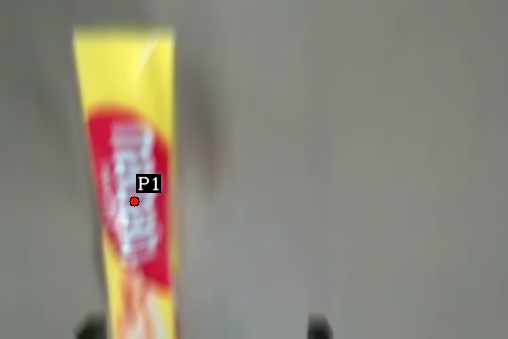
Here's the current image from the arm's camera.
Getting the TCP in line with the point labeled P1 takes 3.2 cm to the left and 5.4 cm up.
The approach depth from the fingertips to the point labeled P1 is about 0.7 cm.
